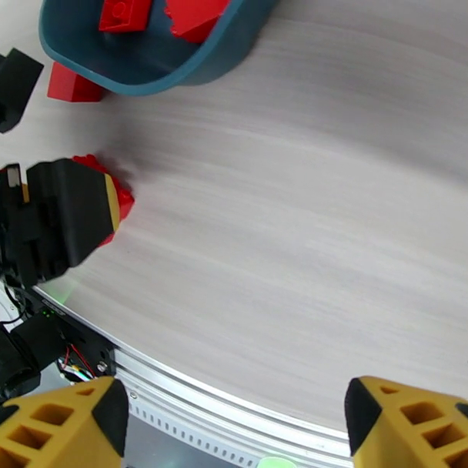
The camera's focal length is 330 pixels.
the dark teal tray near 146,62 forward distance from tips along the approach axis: 0.180 m
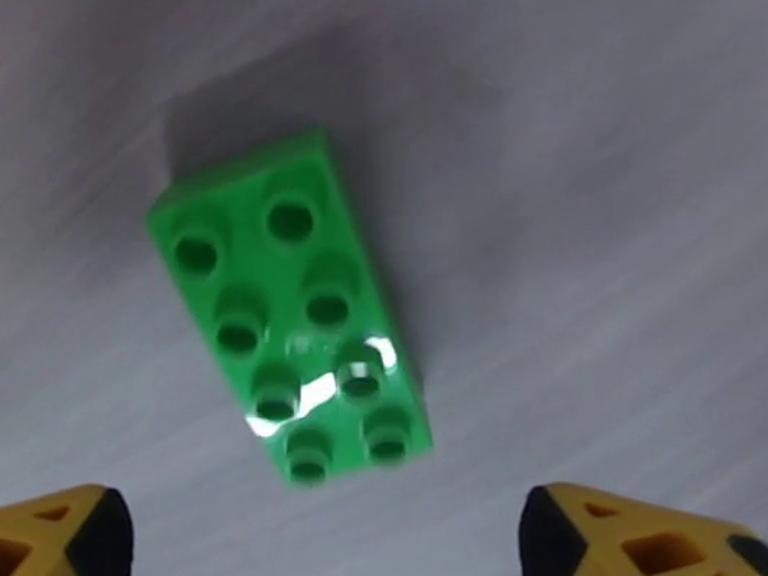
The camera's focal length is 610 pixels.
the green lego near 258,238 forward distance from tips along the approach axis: 0.025 m
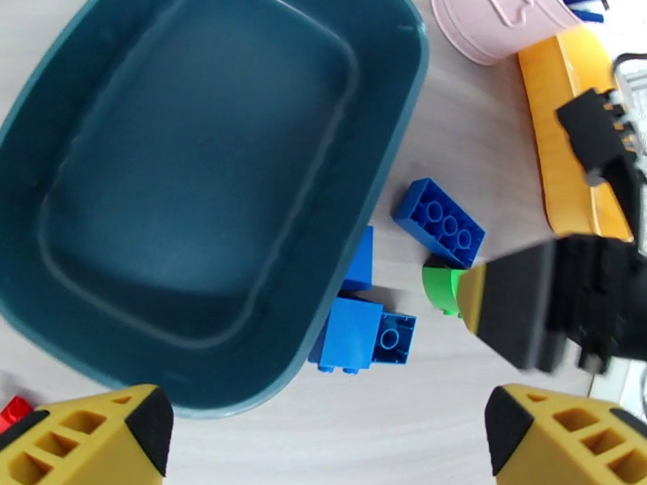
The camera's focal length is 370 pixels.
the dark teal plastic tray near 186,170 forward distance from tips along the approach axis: 0.132 m
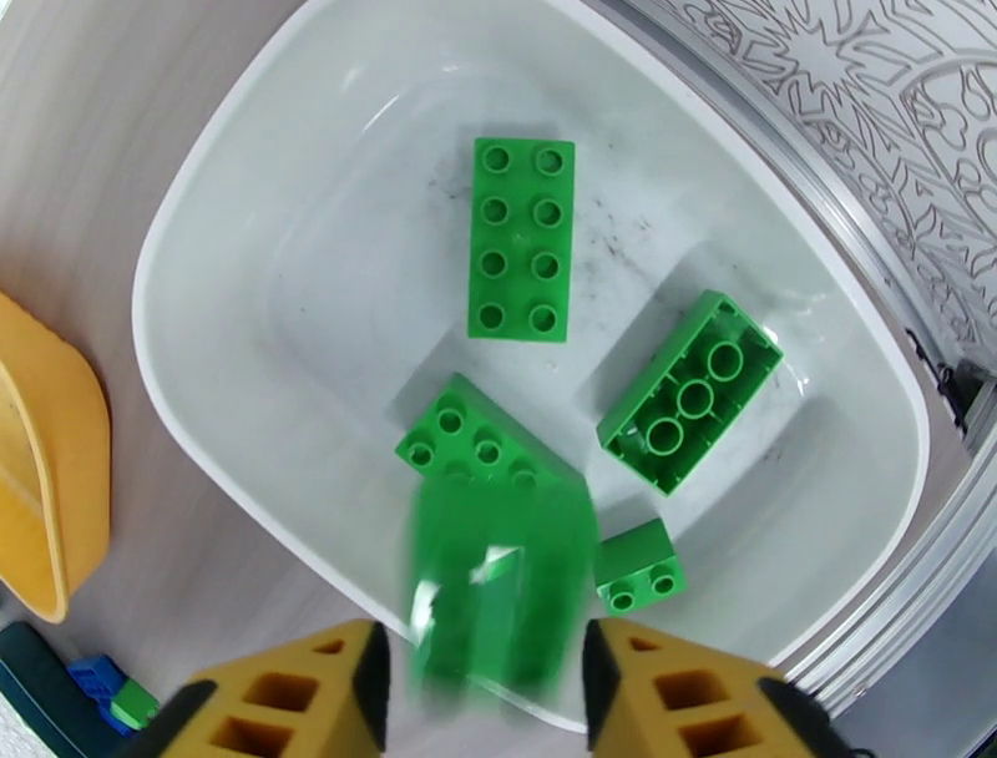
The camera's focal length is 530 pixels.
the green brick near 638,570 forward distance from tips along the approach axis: 0.067 m
